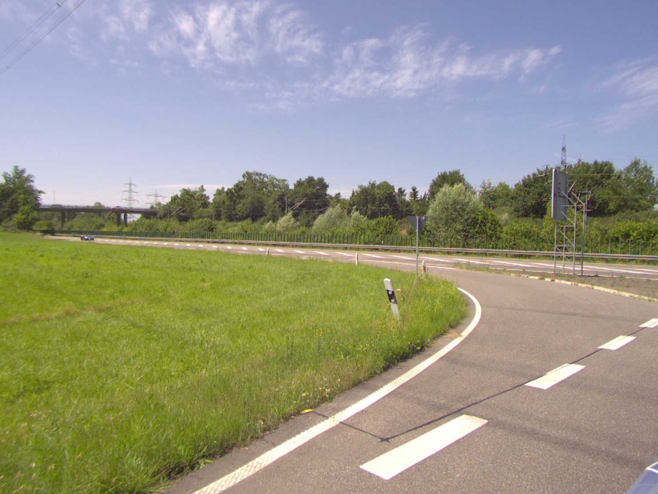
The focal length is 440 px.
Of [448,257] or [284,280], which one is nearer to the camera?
[284,280]

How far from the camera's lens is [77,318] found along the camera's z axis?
10070 mm

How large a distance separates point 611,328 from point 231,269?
18538 millimetres

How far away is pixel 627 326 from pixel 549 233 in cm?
3637

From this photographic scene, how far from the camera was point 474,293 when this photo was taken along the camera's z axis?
618 inches

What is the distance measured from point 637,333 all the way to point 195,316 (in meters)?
9.28

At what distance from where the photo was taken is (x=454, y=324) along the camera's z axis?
9.09 m

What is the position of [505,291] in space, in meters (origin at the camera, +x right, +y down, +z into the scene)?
(6.23, 1.54, 16.03)

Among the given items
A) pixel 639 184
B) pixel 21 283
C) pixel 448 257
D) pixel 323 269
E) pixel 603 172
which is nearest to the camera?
pixel 21 283

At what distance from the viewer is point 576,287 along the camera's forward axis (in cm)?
1757

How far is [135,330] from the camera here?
895 centimetres

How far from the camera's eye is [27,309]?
33.3 ft

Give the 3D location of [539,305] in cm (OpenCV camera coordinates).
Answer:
(579, 156, 1248)

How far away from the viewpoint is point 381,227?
55.8 meters

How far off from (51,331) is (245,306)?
4997mm

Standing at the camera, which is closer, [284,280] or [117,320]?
[117,320]

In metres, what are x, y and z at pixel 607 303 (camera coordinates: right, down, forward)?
(7.89, 1.55, 12.97)

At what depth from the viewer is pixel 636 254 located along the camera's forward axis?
35762 millimetres

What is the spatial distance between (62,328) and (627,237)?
42971 mm

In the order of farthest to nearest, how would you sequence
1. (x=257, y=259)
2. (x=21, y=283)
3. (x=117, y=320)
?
(x=257, y=259)
(x=21, y=283)
(x=117, y=320)

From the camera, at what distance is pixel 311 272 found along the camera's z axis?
25.3 m

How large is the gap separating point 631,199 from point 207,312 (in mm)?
69627

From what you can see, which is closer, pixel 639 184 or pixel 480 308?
pixel 480 308
